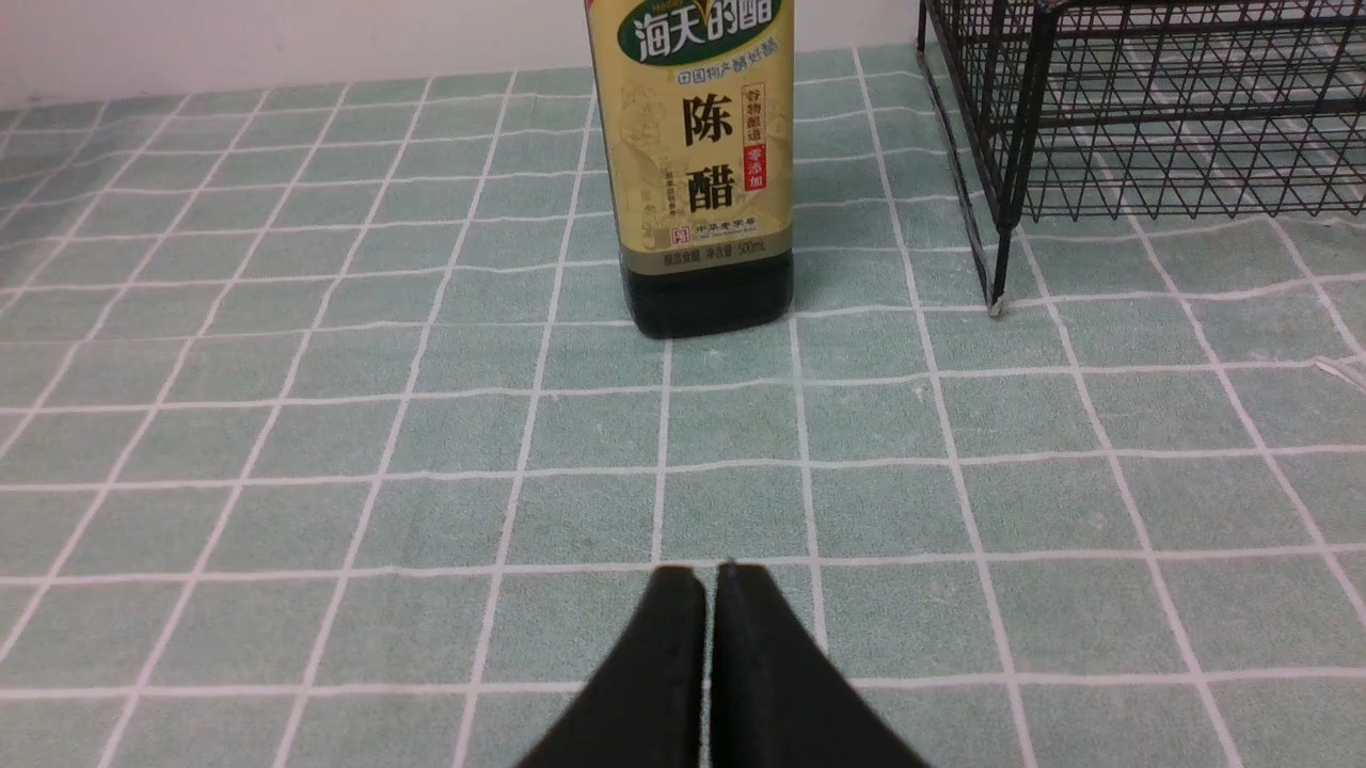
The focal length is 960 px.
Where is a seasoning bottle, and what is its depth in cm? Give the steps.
Pixel: (700, 181)
Endpoints: (608, 169), (791, 169)
Span in the image = 791 - 608 = 183 px
Real span ≈ 6.2 cm
Depth = focal length * real span / span in the image = 960 * 6.2 / 183 = 32.5 cm
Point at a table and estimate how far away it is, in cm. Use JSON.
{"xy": [321, 427], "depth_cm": 34.5}
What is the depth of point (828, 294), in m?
0.385
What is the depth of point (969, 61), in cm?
41.5
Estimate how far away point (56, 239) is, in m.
0.449
